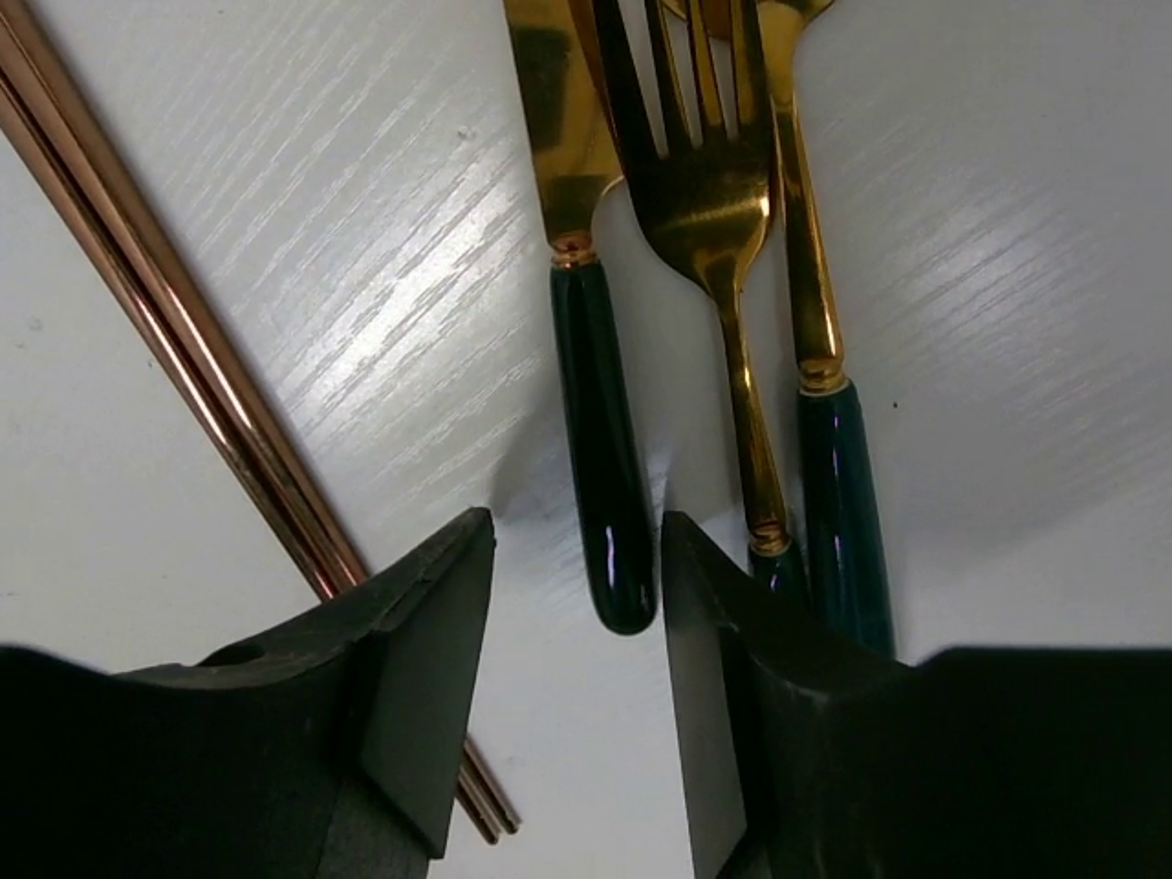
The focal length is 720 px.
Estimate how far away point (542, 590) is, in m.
0.16
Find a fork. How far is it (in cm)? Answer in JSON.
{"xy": [702, 193], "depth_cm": 11.5}
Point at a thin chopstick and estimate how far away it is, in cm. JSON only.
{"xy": [50, 127], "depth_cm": 12.3}
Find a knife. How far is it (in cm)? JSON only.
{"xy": [552, 32], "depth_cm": 10.7}
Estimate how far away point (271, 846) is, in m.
0.06
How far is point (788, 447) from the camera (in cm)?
13.9
